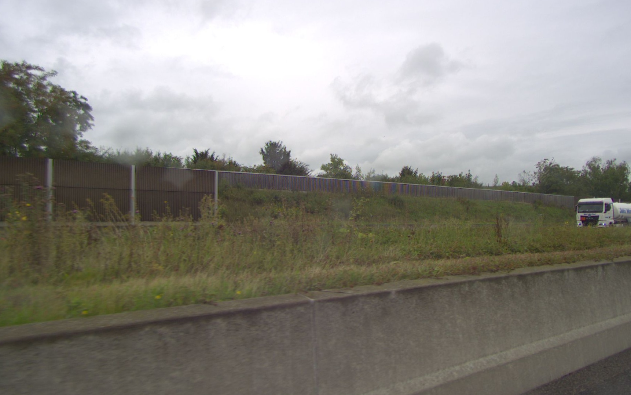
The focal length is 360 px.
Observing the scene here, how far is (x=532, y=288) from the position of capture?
11.4ft

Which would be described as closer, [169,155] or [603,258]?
[603,258]

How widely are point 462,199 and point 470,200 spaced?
1269 mm

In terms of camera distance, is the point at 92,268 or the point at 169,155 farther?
the point at 169,155

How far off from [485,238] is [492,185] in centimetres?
6074

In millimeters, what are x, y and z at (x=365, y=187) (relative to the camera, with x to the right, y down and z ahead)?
(5453, -1015, 39944)

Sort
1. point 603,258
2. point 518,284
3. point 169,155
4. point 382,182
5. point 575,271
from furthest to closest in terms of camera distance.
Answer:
point 382,182 > point 169,155 > point 603,258 > point 575,271 > point 518,284

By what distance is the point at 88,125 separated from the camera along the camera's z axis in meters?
39.3

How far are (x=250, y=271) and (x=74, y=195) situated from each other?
20.0 meters

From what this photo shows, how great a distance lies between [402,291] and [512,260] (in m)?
2.67

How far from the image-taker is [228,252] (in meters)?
3.84

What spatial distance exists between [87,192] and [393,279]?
21.4 meters

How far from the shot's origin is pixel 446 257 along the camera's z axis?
5091 mm

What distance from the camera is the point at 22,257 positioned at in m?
3.48

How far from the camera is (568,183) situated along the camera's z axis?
69511 mm

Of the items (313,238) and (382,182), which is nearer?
(313,238)

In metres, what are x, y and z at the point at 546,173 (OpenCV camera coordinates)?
(45.18, -4.46, 72.57)

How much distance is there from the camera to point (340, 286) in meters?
2.52

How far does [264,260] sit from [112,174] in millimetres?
19836

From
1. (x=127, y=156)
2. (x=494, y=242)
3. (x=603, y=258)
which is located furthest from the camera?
(x=127, y=156)

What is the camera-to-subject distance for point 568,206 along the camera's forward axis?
204ft

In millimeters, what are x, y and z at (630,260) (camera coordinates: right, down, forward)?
(3984, 769, 4685)

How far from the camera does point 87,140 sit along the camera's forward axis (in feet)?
95.4
